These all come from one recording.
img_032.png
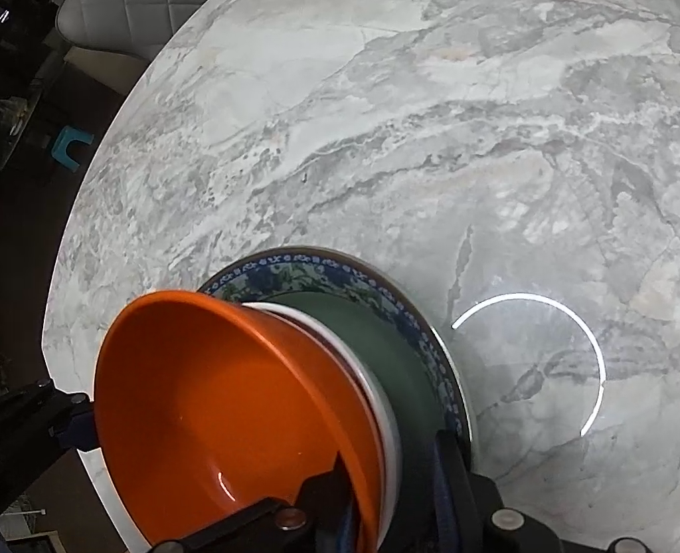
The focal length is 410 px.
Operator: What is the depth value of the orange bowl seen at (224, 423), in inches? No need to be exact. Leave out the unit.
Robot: 6
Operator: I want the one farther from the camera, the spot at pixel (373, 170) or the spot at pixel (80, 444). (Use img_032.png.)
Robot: spot at pixel (373, 170)
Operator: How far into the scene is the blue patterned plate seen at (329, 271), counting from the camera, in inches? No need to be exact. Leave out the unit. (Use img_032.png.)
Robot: 6
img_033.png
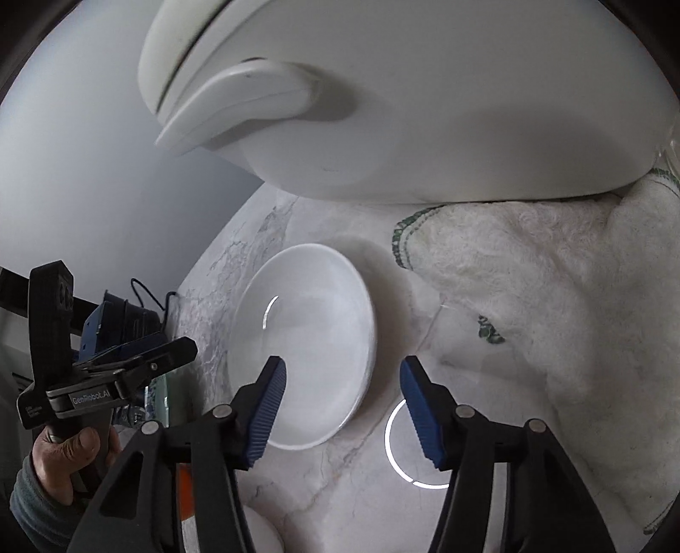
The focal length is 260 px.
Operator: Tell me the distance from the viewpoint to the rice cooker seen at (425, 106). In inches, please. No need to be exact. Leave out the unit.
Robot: 3
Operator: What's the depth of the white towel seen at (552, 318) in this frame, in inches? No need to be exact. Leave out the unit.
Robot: 3
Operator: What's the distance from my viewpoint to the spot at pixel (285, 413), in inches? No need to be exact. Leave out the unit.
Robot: 7
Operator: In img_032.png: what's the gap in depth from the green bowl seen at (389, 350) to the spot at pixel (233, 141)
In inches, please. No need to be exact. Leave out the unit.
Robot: 5
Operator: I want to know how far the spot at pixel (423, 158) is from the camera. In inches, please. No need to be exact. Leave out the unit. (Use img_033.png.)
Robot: 4
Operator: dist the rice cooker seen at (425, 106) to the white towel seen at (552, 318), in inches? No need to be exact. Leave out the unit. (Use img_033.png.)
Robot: 4
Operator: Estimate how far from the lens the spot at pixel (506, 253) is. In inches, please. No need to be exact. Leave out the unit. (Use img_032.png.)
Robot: 7
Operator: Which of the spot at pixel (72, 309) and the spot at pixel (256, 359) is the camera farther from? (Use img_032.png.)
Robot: spot at pixel (72, 309)
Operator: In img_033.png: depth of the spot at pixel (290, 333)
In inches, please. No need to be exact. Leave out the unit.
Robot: 8
